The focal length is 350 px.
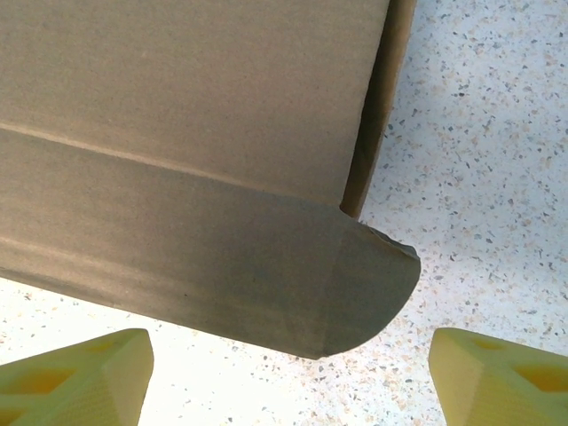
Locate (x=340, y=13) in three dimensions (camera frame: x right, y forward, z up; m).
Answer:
(0.021, 0.129, 0.076)

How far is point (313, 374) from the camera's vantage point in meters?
0.191

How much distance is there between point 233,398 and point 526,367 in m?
0.161

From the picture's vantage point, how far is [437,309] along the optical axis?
0.188m

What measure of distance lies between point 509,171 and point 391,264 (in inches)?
4.67

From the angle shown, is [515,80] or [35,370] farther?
[515,80]

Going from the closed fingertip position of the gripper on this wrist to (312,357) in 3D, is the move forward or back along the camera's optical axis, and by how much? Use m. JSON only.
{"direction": "forward", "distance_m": 0.018}

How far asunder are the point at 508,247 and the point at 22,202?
22.4cm

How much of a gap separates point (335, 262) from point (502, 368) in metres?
0.055

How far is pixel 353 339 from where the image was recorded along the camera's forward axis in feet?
0.379

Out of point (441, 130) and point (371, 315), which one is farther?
point (441, 130)

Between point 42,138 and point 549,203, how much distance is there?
0.792 feet

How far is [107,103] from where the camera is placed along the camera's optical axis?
127 millimetres

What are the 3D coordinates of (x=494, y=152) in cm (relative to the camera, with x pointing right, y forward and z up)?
(11.6, 19.0, 3.6)

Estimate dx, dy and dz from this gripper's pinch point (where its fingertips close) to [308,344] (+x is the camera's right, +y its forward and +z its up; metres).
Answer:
(0.006, 0.018, -0.007)

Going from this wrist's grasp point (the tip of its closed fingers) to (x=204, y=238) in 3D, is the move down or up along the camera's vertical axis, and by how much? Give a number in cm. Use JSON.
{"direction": "up", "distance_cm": 2.7}

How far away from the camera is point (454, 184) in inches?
7.51

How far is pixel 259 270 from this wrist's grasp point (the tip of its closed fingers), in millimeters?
28

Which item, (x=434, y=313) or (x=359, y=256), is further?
(x=434, y=313)

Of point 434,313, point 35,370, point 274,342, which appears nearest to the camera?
point 35,370

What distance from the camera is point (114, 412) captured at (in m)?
0.075

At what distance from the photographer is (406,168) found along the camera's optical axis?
0.631 ft

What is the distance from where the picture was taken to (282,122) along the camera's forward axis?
4.86 inches

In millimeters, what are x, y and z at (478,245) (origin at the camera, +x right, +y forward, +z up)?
(106, 189, -16)

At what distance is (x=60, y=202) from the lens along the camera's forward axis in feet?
0.390

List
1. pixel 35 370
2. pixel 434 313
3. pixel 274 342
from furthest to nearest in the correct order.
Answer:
pixel 434 313
pixel 274 342
pixel 35 370

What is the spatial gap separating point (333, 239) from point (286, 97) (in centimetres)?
5.4
